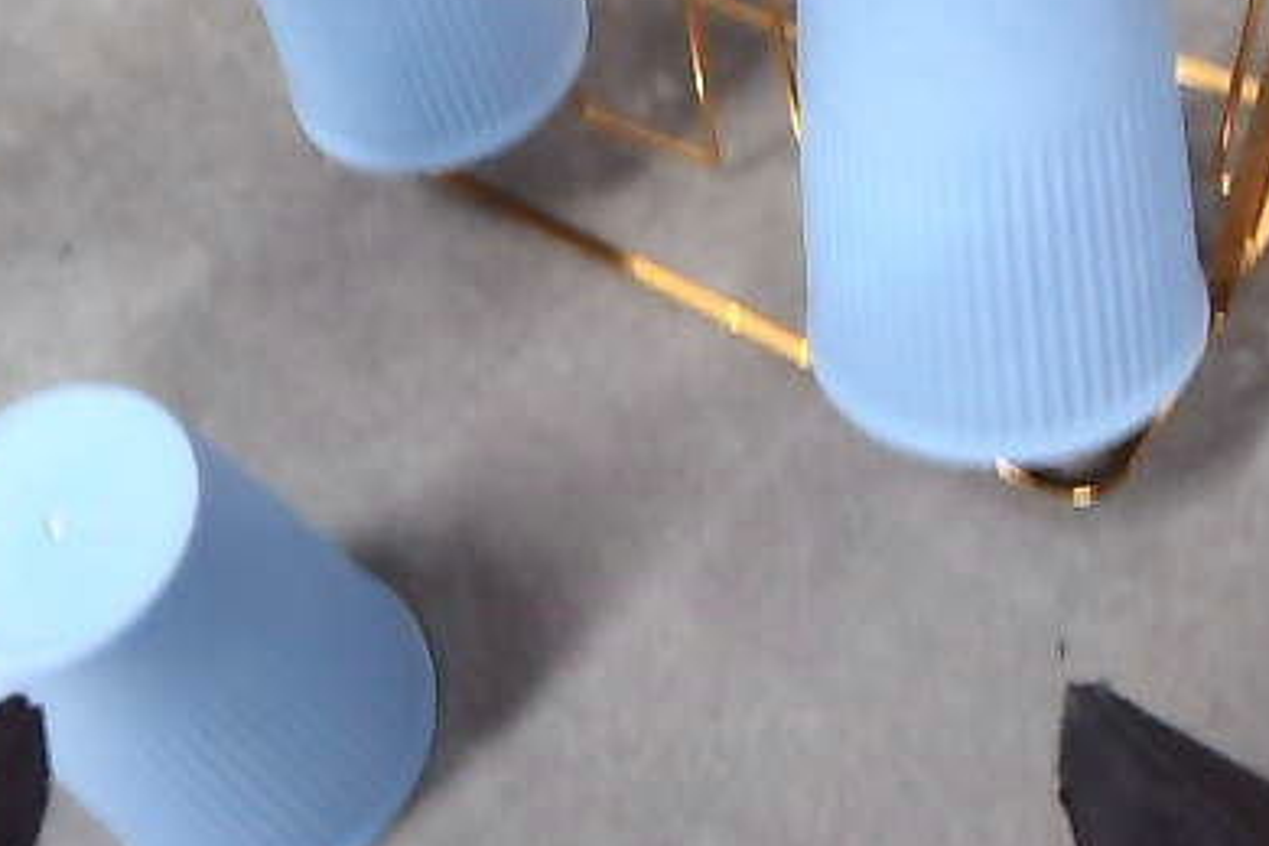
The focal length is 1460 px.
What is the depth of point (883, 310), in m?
0.282
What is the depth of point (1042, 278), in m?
0.266
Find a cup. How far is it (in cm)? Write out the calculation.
Location: (1007, 291)
Edges: (805, 135), (1179, 113)
Span in the image = √((1179 − 805)² + (135 − 113)²) = 375 px
Actual span ≈ 6.5 cm
Distance from the camera = focal length × actual span ÷ span in the image = 1460 × 6.5 ÷ 375 = 25.3 cm
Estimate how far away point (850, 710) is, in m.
0.323
